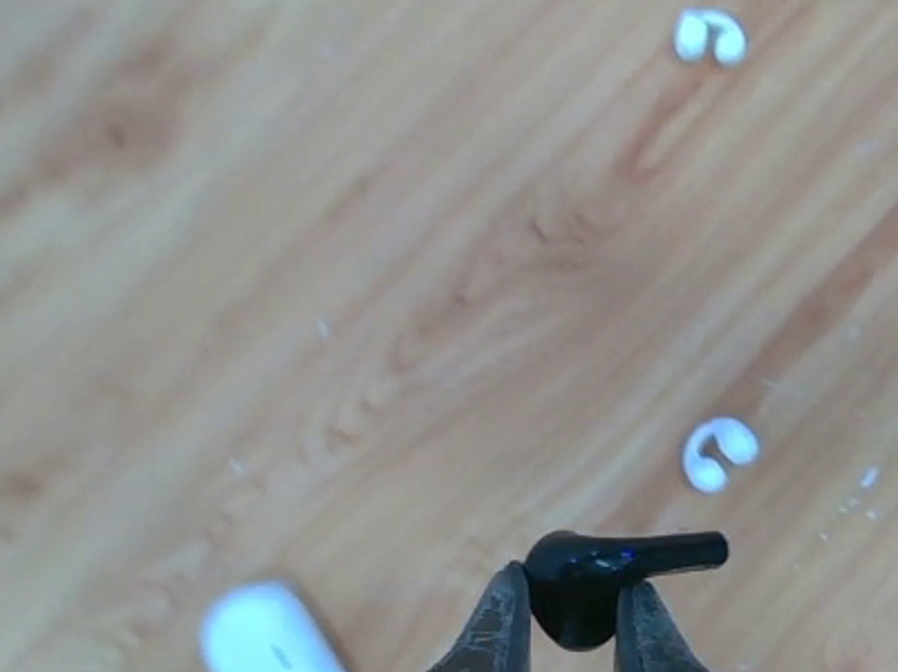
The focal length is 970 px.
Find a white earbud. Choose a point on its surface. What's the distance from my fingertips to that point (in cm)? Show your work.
Where the fingertips would meet: at (577, 596), depth ≈ 14.9 cm
White earbud: at (724, 428), depth ≈ 34.8 cm
Forward = object depth - fingertip depth = 34.8 - 14.9 = 19.9 cm
Right of the fingertips ≈ 5.1 cm
Down from the fingertips ≈ -3.6 cm
Straight-line distance = √(forward² + right² + down²) = √(19.9² + 5.1² + (-3.6)²) = 20.9 cm
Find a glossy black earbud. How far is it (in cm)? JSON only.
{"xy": [578, 567], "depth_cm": 13.8}
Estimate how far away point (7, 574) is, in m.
0.392
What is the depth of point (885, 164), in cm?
36.7
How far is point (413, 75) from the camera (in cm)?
40.7
